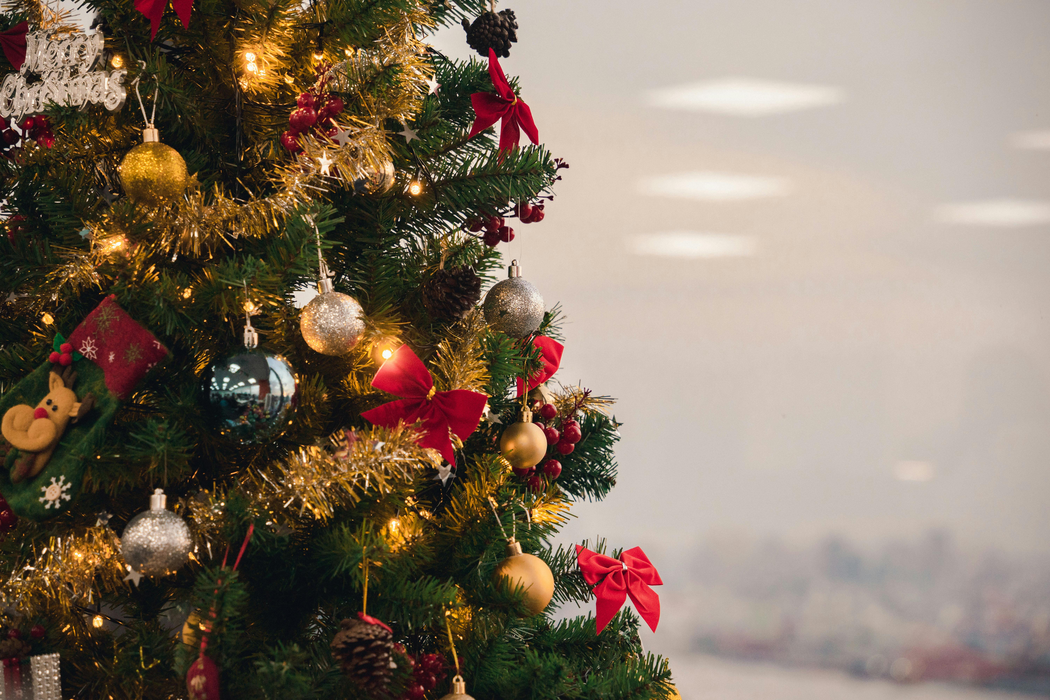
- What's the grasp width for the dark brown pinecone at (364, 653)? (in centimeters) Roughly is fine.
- Around 5 centimeters.
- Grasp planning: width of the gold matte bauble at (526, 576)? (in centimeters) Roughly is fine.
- Around 4 centimeters.
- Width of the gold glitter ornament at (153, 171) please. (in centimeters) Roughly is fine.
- Around 6 centimeters.
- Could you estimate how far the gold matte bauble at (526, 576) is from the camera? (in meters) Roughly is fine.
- Around 0.82 meters.
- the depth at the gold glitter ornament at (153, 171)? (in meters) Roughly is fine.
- Around 0.74 meters.
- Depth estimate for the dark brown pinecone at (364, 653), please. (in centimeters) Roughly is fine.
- Around 67 centimeters.
